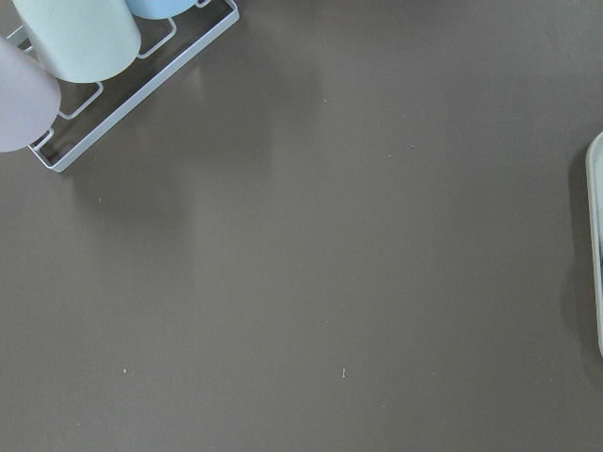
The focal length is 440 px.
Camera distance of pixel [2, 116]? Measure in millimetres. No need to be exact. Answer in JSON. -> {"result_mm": 299}
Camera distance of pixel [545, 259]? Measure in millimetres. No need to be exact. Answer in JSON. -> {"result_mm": 378}
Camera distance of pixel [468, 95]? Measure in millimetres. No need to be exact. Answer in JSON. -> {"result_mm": 400}
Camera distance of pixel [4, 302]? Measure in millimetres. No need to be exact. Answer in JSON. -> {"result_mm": 389}
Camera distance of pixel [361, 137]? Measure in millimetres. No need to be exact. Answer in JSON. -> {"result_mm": 398}
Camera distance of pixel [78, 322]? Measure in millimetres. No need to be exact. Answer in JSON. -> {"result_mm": 384}
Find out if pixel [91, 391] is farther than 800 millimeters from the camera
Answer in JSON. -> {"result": false}
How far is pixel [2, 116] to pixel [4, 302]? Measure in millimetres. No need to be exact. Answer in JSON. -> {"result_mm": 179}
